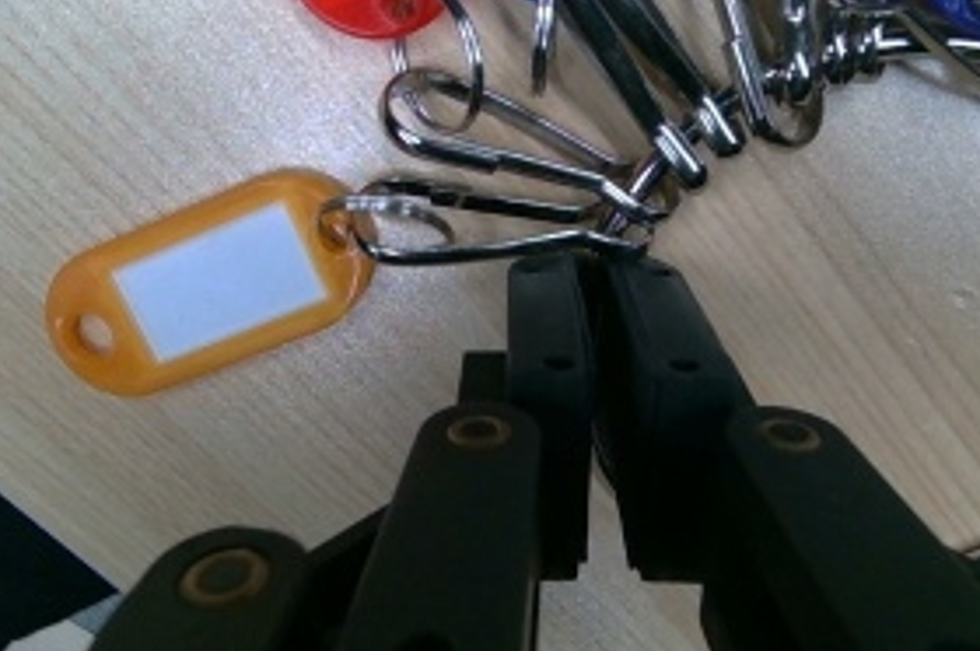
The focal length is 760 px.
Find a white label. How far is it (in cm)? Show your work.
Location: (229, 278)
Endpoints: (199, 234), (240, 331)
Apparent span = √((240 - 199)² + (331 - 234)²) = 105 px
Real span ≈ 1.4 cm
Distance from the camera = focal length × real span / apparent span = 760 × 1.4 / 105 = 10.1 cm
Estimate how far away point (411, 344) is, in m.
0.110
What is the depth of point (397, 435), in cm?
11.6
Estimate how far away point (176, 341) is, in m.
0.105
